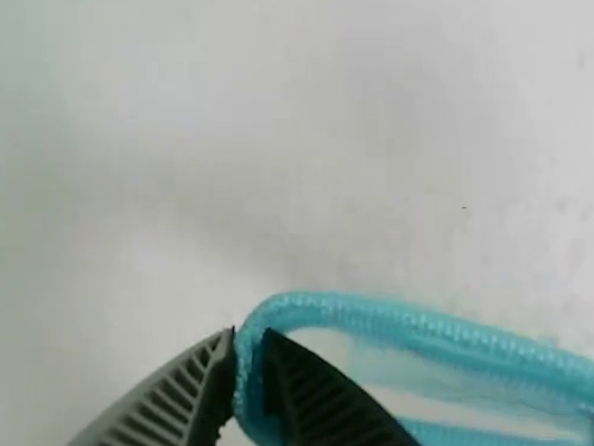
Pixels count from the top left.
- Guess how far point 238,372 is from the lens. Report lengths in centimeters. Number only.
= 12.5
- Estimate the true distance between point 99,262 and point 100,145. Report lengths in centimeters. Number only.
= 6.5
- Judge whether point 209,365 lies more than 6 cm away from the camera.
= Yes.
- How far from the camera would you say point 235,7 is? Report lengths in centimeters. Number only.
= 29.1
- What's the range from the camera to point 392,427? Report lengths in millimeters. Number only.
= 98
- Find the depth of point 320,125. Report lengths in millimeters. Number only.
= 287
